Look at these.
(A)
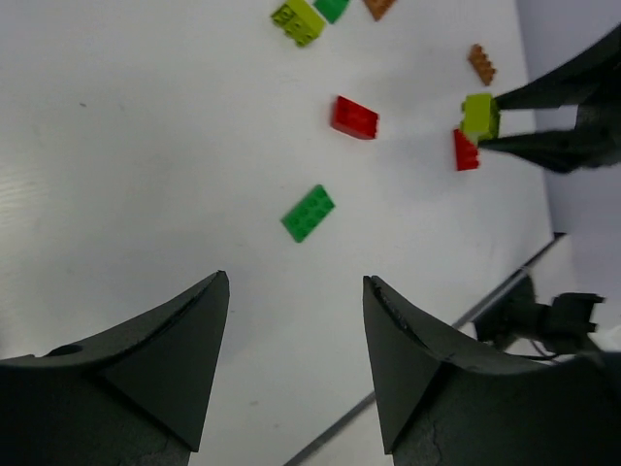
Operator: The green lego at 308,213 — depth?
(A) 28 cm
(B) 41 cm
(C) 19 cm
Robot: B
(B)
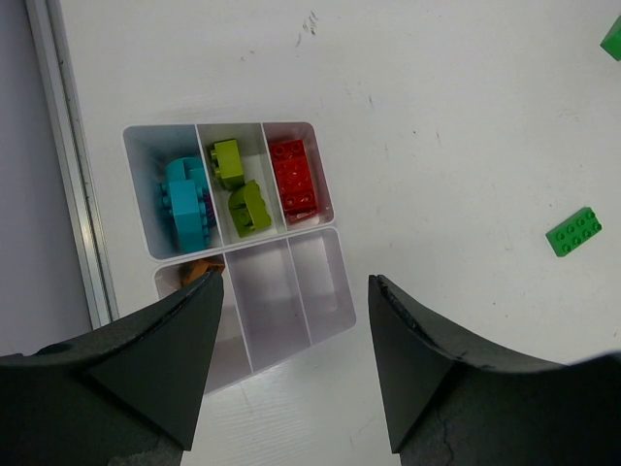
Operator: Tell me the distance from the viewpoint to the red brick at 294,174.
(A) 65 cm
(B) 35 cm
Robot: B
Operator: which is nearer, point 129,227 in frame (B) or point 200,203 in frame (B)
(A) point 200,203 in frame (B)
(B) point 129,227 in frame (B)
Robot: A
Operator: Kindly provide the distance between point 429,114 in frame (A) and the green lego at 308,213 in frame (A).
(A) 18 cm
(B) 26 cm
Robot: B
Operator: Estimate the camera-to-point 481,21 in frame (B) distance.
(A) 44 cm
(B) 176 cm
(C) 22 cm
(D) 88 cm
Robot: A
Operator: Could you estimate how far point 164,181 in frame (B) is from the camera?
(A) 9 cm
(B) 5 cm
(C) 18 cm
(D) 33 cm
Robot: D
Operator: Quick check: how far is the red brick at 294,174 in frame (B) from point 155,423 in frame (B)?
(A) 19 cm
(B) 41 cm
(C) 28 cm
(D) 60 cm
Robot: C
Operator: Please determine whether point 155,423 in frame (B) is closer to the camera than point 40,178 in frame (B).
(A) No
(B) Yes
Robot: B
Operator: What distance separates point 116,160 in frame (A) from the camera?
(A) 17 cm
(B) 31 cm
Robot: B
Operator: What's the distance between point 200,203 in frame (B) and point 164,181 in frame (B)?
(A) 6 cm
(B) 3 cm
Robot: A
